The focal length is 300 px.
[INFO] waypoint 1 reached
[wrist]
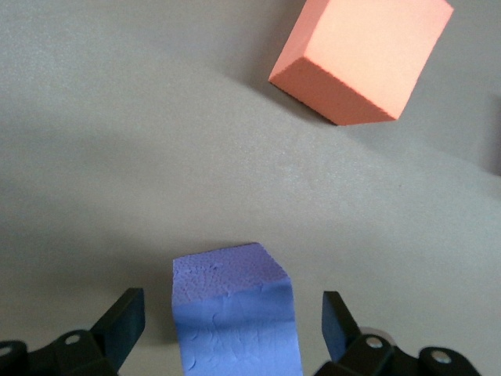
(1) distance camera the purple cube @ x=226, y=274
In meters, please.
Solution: 0.156 m.
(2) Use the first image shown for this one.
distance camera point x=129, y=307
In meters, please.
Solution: 0.133 m.
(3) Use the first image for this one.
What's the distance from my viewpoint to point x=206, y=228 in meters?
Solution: 0.195 m.
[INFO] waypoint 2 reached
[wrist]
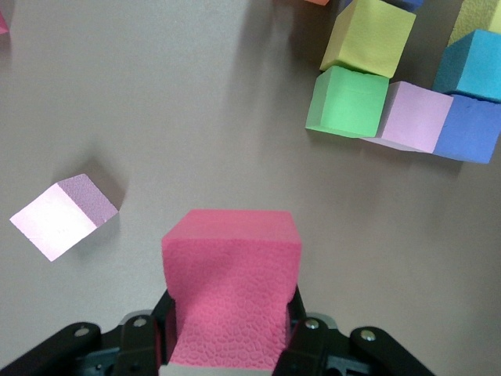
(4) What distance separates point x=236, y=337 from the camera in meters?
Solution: 0.135 m.
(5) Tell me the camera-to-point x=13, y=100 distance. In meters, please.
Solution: 0.334 m.
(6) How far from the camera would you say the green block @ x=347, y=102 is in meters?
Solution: 0.301 m.
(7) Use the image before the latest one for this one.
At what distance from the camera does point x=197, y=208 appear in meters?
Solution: 0.192 m.
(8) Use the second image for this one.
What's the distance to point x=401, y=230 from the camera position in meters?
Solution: 0.396 m.
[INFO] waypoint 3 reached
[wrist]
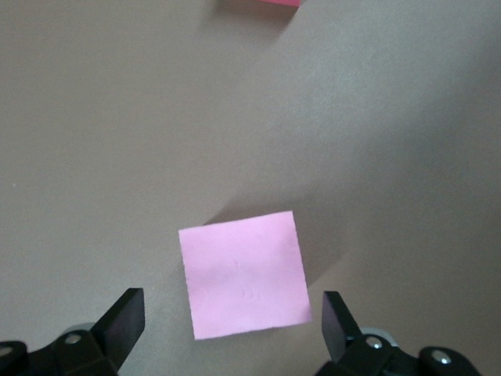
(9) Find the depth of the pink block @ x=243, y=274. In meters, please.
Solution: 0.162 m.
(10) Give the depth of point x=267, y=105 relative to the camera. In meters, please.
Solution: 0.234 m.
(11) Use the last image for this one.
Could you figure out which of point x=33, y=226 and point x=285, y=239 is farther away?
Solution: Point x=33, y=226.
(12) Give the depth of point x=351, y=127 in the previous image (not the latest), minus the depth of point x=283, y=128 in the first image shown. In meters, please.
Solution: 0.108 m.
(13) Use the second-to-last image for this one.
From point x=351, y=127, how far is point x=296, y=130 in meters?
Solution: 0.074 m.
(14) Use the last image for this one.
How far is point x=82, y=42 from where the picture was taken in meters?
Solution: 0.243 m.
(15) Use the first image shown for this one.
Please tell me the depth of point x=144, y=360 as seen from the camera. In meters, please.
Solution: 0.197 m.
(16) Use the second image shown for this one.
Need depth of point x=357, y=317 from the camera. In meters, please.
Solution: 0.419 m.
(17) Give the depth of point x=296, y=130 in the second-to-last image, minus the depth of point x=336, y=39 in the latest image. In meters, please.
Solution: 0.124 m.
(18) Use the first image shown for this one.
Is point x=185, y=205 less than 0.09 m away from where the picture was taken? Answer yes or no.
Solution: No.
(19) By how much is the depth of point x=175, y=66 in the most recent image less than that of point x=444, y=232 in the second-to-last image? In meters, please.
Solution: 0.162 m.
